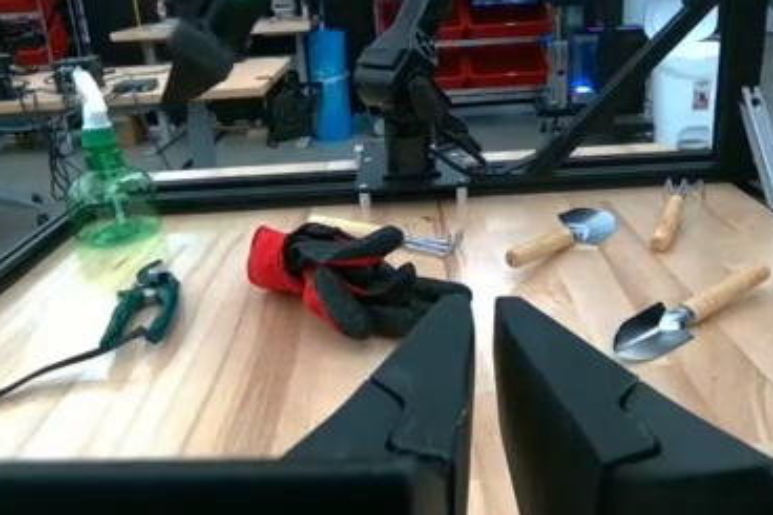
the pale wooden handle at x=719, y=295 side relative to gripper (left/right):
Right
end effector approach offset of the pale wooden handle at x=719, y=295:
340 mm
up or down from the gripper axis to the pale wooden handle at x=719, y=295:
Down
